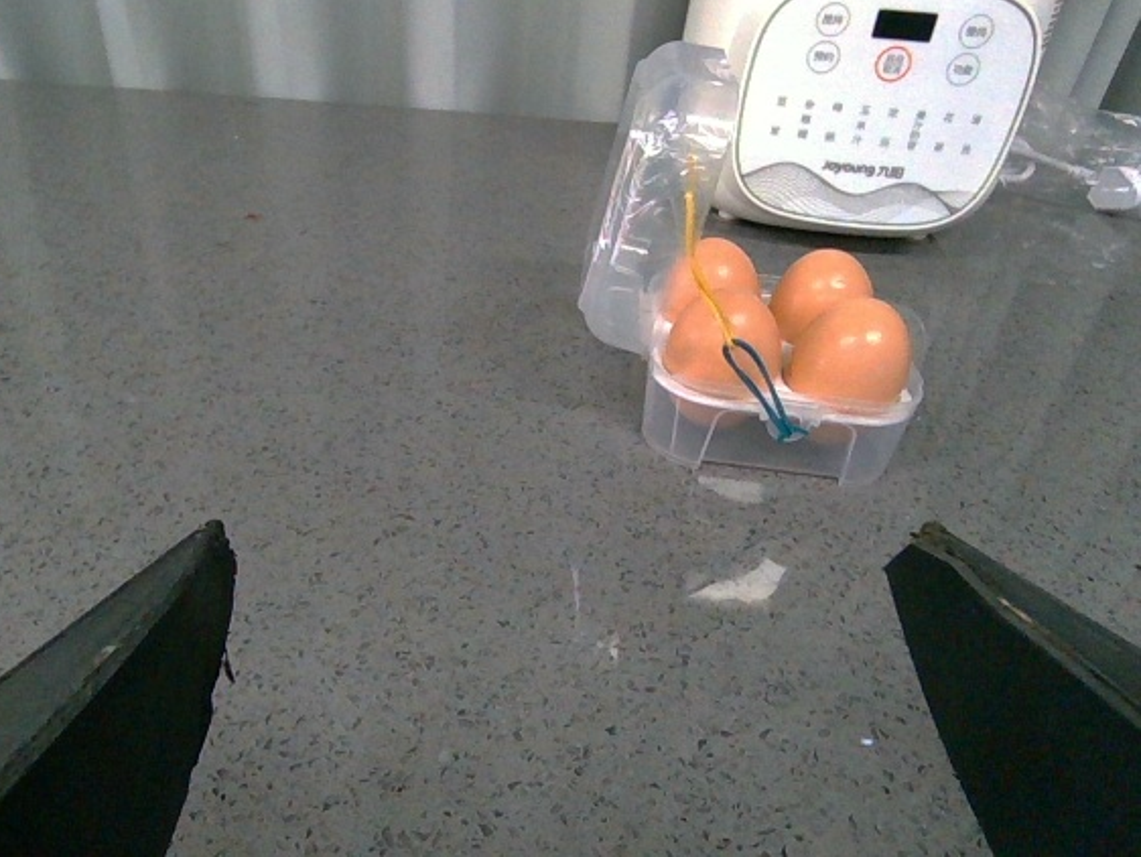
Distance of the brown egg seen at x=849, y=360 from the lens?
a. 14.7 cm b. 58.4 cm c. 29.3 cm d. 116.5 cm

c

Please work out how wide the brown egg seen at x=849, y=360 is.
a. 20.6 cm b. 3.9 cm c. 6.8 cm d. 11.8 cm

b

